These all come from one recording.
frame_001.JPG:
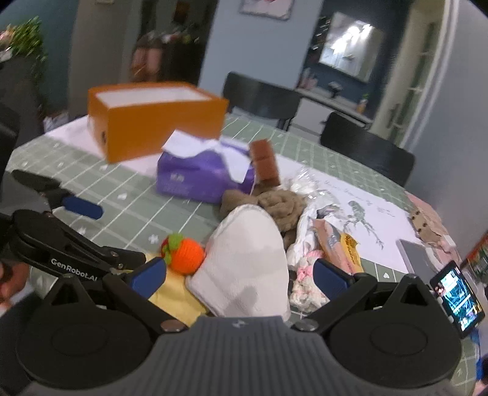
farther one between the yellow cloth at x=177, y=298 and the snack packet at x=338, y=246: snack packet
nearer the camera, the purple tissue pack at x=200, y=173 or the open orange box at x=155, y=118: purple tissue pack
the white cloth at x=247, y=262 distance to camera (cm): 24.1
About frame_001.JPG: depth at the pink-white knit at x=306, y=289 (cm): 25.2
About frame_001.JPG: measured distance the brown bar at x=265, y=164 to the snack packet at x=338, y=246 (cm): 16.9
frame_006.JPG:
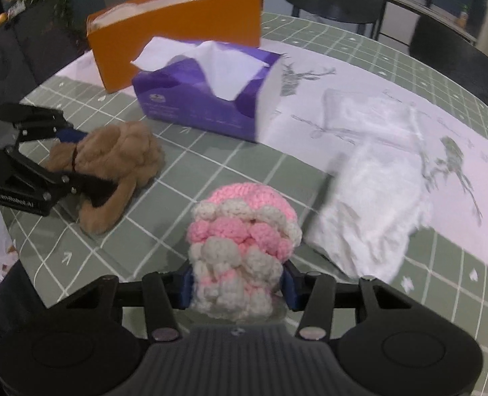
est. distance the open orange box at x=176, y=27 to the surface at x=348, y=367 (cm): 42.8
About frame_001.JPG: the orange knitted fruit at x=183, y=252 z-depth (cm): 24.3
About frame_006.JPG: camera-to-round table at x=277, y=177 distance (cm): 24.4
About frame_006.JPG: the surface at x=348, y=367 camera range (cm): 4.2
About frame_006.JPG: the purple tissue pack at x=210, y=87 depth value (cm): 20.6
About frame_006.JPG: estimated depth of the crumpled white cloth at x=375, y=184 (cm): 18.6
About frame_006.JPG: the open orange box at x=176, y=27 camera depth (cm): 31.6
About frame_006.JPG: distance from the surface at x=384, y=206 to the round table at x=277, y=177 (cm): 10.6
